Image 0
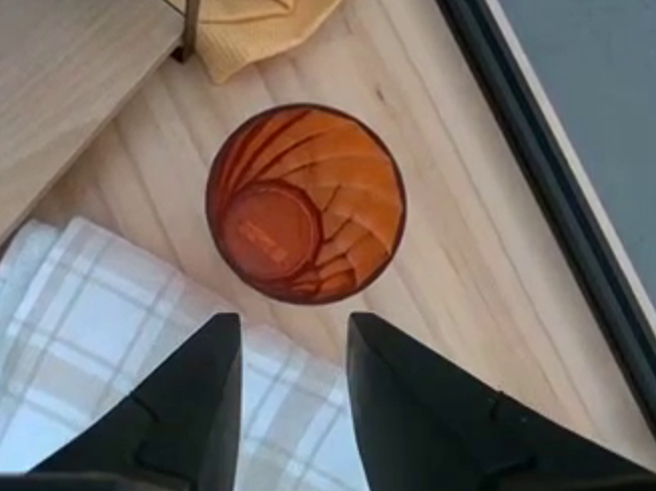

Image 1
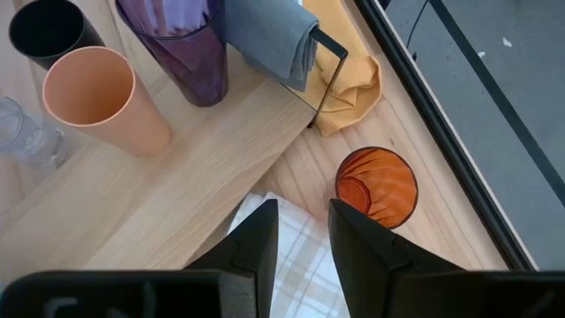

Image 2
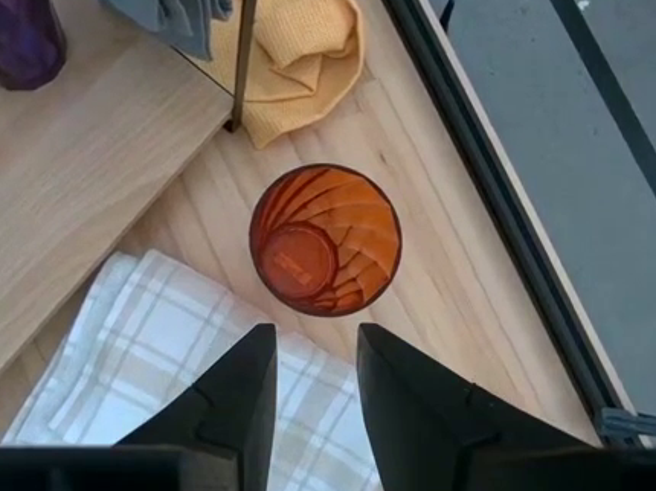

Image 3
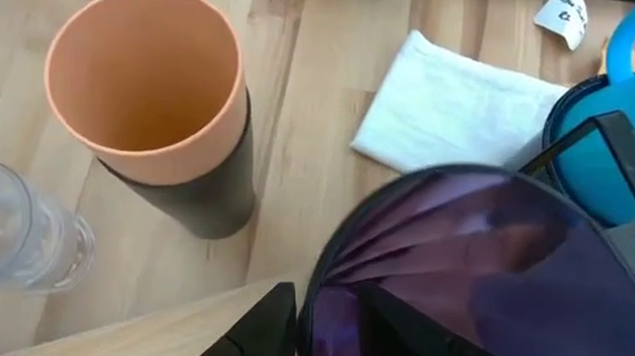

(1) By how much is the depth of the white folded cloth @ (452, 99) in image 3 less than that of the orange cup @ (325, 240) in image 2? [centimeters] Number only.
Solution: 5.4
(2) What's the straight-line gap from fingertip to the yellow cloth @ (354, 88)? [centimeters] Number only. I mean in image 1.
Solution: 36.5
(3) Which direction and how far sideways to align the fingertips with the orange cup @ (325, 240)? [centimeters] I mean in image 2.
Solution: 2.7 right
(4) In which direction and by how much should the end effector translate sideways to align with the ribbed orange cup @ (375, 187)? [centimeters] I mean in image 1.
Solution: 11.9 right
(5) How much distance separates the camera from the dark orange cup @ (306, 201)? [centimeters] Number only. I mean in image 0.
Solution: 39.3
